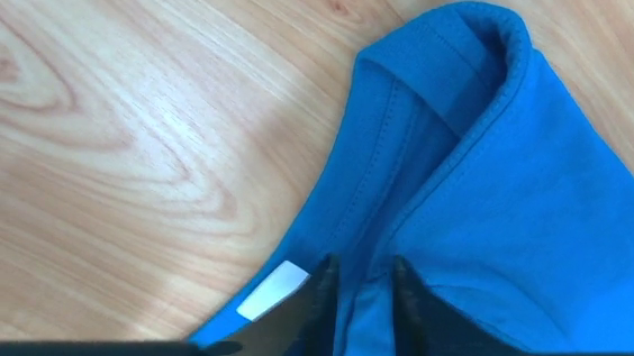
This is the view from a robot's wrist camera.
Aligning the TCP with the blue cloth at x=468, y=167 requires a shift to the right.
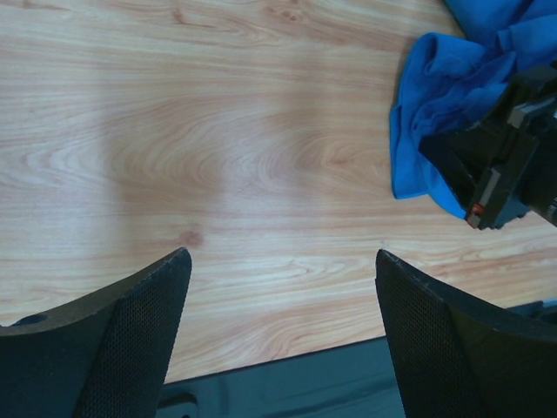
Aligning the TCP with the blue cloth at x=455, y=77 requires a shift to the right.
